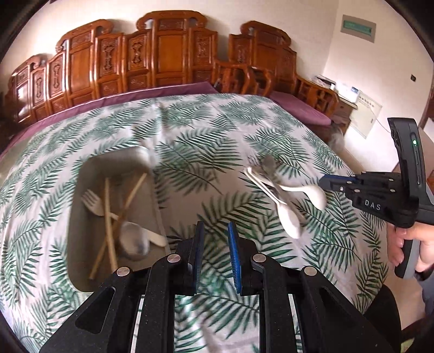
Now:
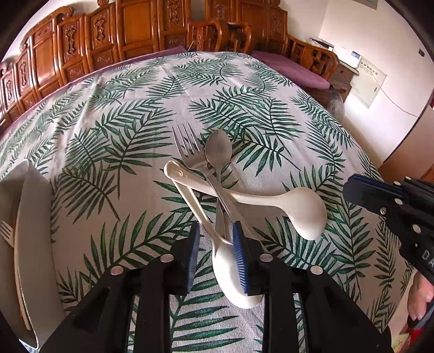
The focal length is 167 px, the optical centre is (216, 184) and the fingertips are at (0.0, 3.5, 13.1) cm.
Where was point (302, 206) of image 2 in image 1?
[314, 193]
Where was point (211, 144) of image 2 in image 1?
[266, 162]
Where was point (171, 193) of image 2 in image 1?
[249, 183]
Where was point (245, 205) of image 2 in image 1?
[286, 191]
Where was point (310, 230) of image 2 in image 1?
[319, 205]
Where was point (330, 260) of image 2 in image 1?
[331, 222]
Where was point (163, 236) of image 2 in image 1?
[250, 203]
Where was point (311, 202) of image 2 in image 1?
[318, 190]
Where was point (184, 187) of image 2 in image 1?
[258, 181]
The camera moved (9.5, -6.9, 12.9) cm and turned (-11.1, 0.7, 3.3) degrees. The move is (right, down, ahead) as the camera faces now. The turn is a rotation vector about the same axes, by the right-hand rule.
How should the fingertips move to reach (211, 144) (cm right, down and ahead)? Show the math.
In image 1: (266, 162)
Lens distortion: small
With the camera's turn undone = (266, 162) rotated by (11.1, -0.7, -3.3) degrees = (264, 125)
Parallax in x = 264 - 211 = 53 px
Pixels from centre = 264 - 216 = 48 px
Depth = (focal length * move right - pixels from centre * move ahead) / parallax = (167 * 9.5 - 48 * 12.9) / 53 = (1586.5 - 619.2) / 53 = 967.3 / 53 = 18.3 cm
Right of the camera = (x - centre x) * depth / focal length = (211 - 216) * 18.3 / 167 = -0.5 cm
Down from the camera = (y - centre y) * depth / focal length = (144 - 184) * 18.3 / 167 = -4.4 cm
Offset = (right, down, depth) - fingertips = (-0.5, -4.4, 18.3) - (0.0, 3.5, 13.1) = (-0.5, -7.9, 5.2) cm
If I closed now, would that point be between the fingertips? no
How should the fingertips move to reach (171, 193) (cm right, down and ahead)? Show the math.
In image 1: (249, 183)
Lens distortion: small
With the camera's turn undone = (249, 183) rotated by (11.1, -0.7, -3.3) degrees = (247, 148)
Parallax in x = 247 - 171 = 76 px
Pixels from centre = 247 - 216 = 31 px
Depth = (focal length * move right - pixels from centre * move ahead) / parallax = (167 * 9.5 - 31 * 12.9) / 76 = (1586.5 - 399.9) / 76 = 1186.6 / 76 = 15.6 cm
Right of the camera ~ -4.4 cm
Down from the camera ~ 0.8 cm
Offset = (right, down, depth) - fingertips = (-4.4, 0.8, 15.6) - (0.0, 3.5, 13.1) = (-4.4, -2.7, 2.5) cm
If I closed now, would that point be between the fingertips? no
